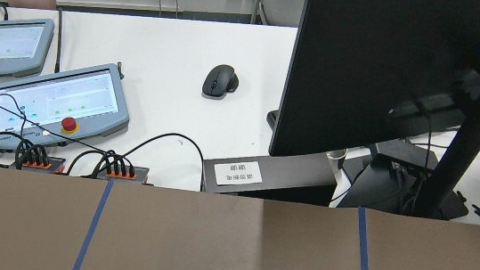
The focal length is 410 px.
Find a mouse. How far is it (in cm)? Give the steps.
Pixel: (219, 79)
Edge pixels: (204, 81), (238, 81)
Size in pixels = 238 − 204 = 34 px
Real size ≈ 8.2 cm
Depth = focal length × real size / size in pixels = 410 × 8.2 / 34 = 98.9 cm
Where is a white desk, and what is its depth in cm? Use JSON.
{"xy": [177, 81], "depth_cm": 100.6}
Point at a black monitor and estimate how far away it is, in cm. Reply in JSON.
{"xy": [390, 64], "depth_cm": 54.0}
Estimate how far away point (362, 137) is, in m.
0.660
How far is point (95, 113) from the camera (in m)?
0.892
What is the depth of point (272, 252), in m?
0.593
